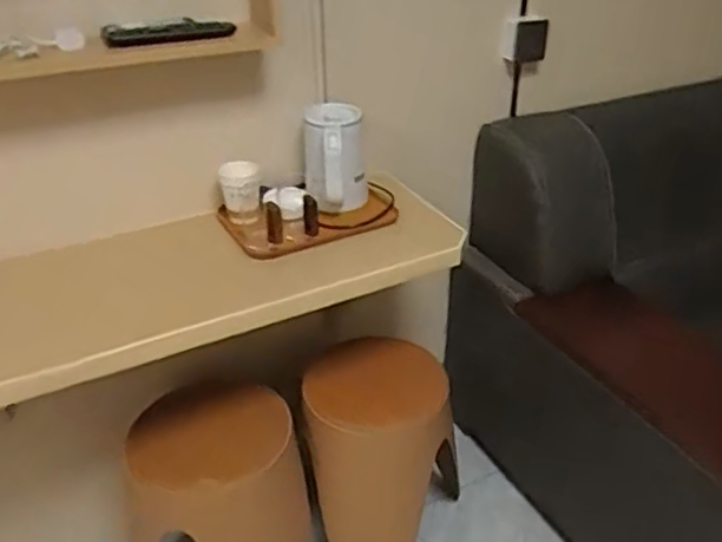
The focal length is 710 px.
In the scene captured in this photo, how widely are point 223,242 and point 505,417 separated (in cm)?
76.3

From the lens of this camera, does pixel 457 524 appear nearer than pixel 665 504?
No

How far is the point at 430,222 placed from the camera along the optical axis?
4.384 ft

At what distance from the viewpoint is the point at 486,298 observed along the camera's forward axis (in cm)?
157.4

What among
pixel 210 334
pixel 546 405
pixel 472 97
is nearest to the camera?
pixel 210 334

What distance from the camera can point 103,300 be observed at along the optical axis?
1256 millimetres

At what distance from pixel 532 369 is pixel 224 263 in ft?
2.220

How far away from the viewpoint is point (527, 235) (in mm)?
1577

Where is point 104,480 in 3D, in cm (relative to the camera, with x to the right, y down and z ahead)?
(-46.0, 37.6, 131.4)

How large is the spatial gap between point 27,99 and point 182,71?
0.875ft

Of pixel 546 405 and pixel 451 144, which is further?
pixel 451 144

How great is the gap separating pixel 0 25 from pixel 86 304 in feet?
1.516

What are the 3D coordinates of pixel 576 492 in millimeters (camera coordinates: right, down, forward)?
(457, 471, 1481)

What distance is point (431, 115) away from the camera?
177.1cm

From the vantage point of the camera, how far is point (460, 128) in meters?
1.743

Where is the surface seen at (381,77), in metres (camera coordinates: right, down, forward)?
(0.054, -0.496, 1.804)

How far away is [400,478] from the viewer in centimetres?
133.4

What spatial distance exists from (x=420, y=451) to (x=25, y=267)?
77.1cm

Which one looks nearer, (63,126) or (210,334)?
(210,334)

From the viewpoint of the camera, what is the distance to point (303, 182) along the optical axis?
51.62 inches

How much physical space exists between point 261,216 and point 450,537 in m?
0.856

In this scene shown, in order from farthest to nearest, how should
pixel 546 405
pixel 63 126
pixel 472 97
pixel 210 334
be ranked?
pixel 472 97, pixel 546 405, pixel 63 126, pixel 210 334

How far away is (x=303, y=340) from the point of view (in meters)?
1.643
